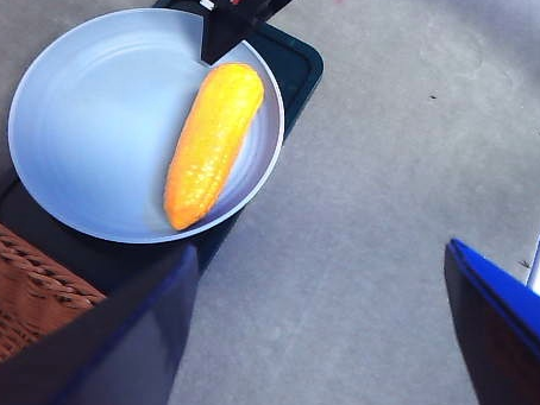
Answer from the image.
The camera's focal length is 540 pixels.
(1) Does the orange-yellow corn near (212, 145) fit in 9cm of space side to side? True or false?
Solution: True
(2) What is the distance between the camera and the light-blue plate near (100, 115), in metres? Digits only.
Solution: 0.441
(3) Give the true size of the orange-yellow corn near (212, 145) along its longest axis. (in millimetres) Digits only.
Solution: 144
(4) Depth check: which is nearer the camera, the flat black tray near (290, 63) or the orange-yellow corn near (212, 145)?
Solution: orange-yellow corn
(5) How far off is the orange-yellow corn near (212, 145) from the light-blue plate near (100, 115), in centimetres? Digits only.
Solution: 10.2
